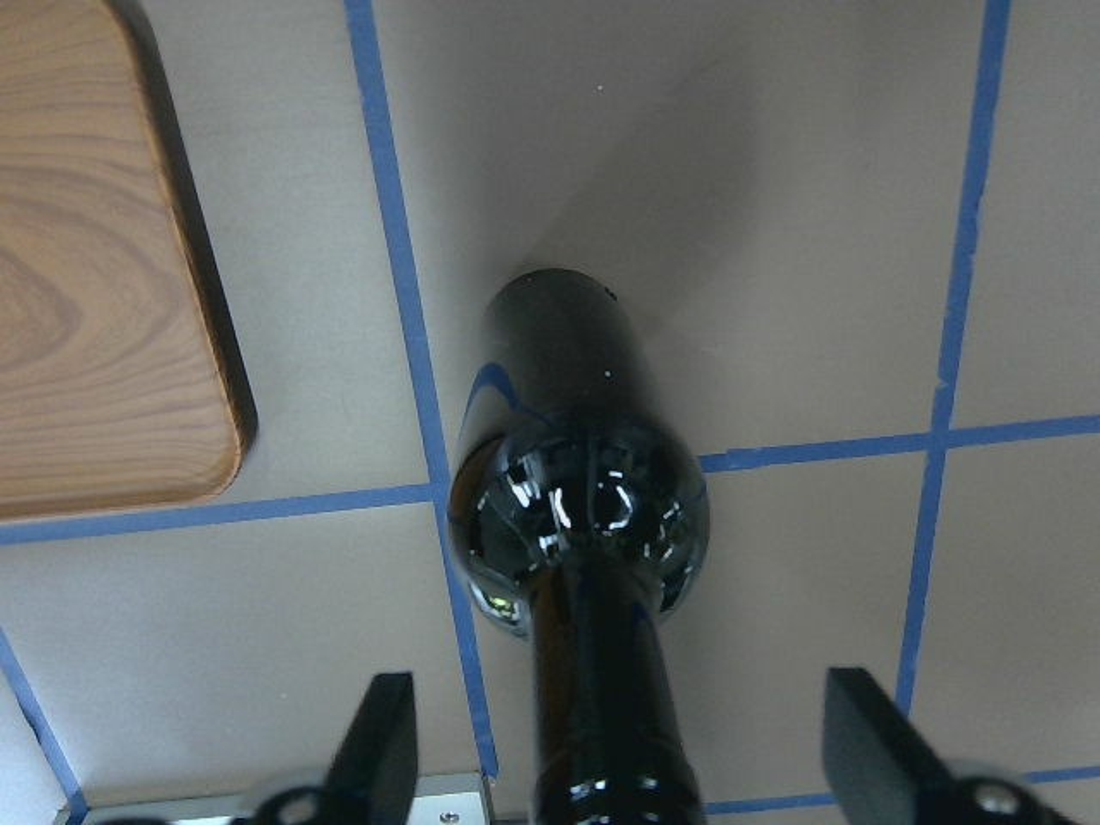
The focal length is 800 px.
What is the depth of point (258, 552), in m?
0.40
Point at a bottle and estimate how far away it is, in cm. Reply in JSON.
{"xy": [578, 511], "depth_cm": 19.2}
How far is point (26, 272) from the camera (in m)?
0.33
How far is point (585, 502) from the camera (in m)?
0.19
